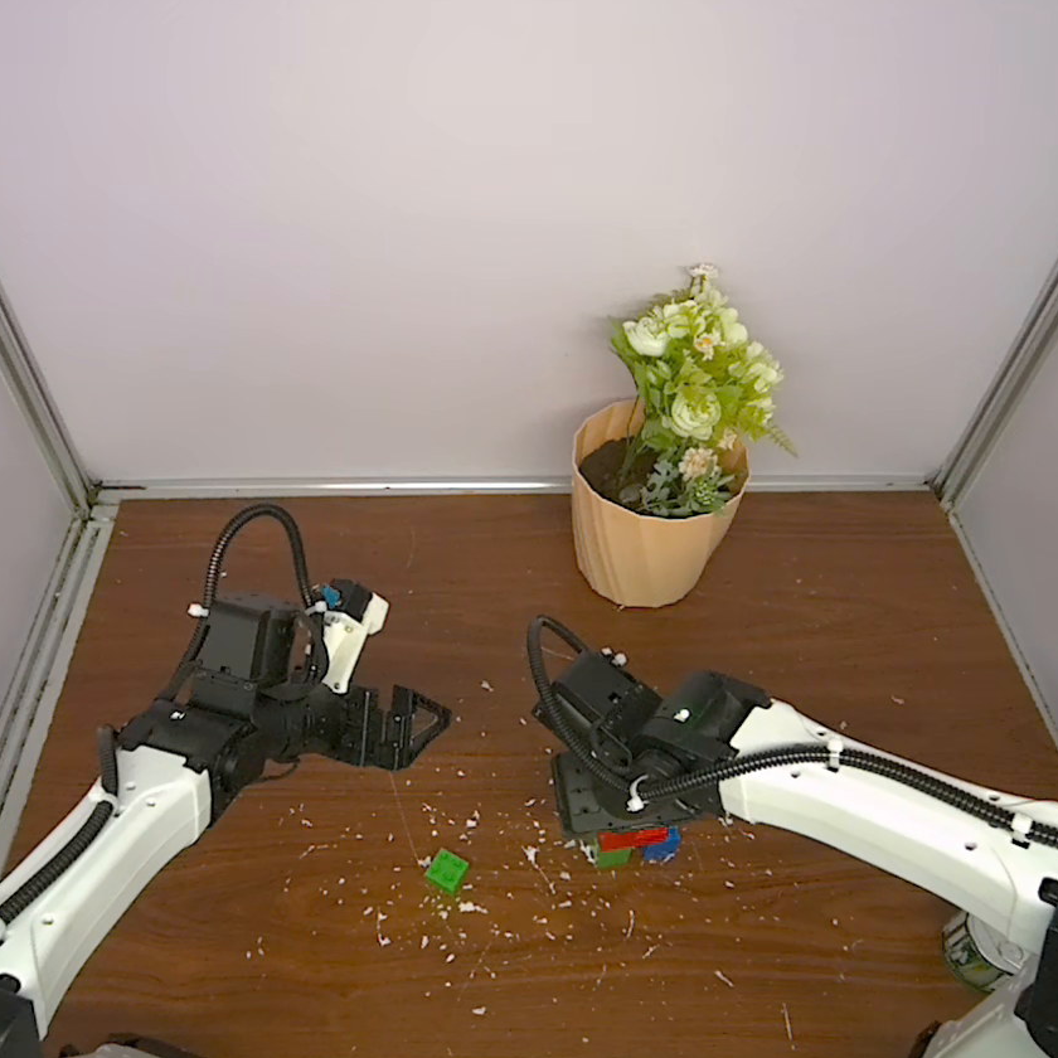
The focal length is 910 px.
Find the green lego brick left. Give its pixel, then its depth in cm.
(447, 870), 88.4 cm
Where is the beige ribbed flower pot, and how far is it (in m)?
(635, 559), 1.009 m
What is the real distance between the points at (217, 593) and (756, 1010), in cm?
60.1
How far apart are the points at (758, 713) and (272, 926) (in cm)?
54.2
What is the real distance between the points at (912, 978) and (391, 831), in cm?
50.2
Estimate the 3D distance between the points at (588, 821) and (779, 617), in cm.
48.9
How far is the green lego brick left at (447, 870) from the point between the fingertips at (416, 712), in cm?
17.5
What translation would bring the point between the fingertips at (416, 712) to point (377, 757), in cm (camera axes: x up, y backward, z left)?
-2.2, 9.4, 2.7
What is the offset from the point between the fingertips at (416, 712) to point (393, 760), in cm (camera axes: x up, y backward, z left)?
-2.2, 10.1, 1.3
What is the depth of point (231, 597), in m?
0.69
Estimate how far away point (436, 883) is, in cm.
88.0
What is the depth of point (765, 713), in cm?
56.4
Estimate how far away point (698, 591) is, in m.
1.12
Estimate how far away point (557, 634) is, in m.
0.74
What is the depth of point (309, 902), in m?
0.89
